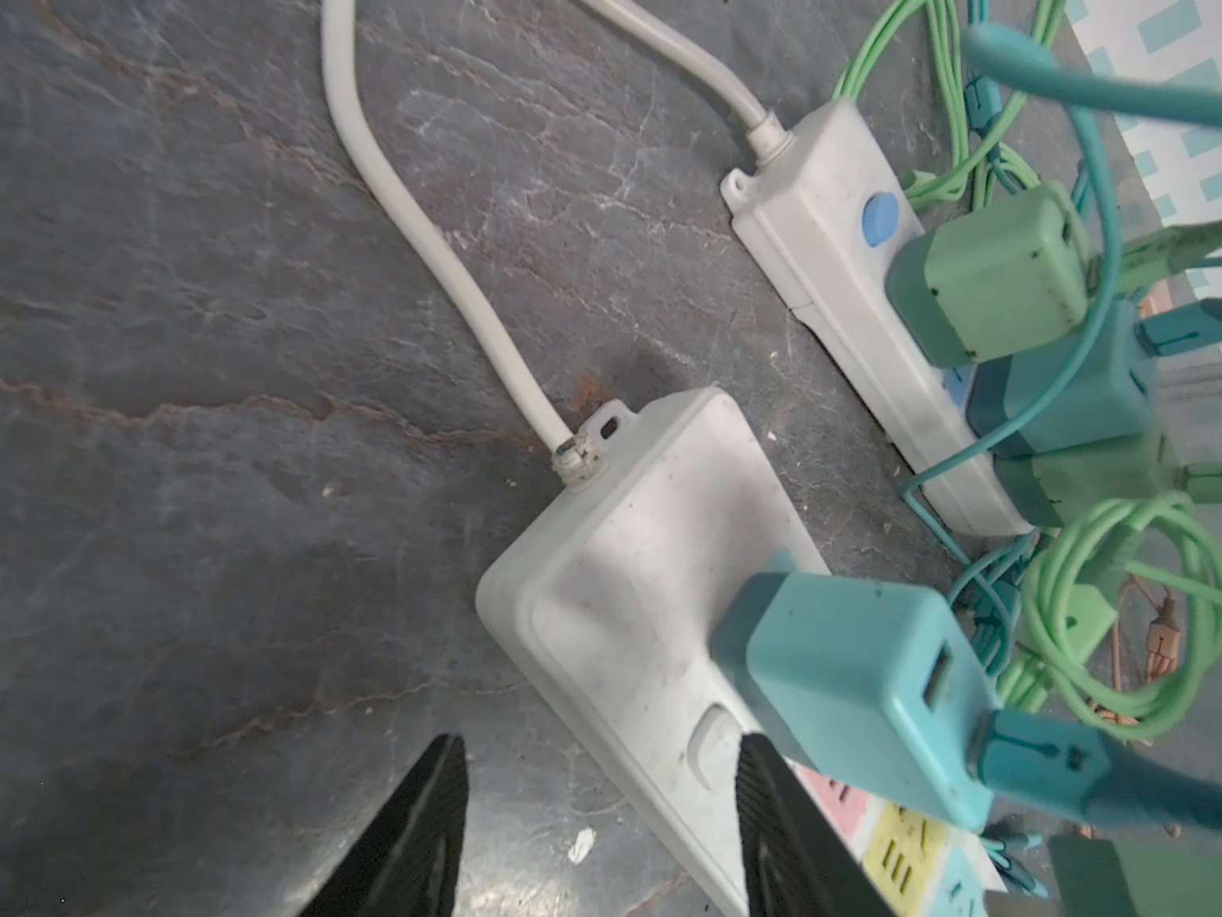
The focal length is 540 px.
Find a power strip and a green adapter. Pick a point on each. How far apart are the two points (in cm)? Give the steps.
Power strip: pixel (802, 204), depth ≈ 16.7 cm
Green adapter: pixel (987, 281), depth ≈ 16.1 cm
Gap in the image plane ≈ 5.9 cm
Depth gap = 16.7 - 16.1 = 0.6 cm
Total distance = √(gap in the image plane² + depth gap²) = √(5.9² + 0.6²) = 5.9 cm
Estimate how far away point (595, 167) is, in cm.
15.8
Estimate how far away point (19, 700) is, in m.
0.088
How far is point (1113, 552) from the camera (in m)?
0.146
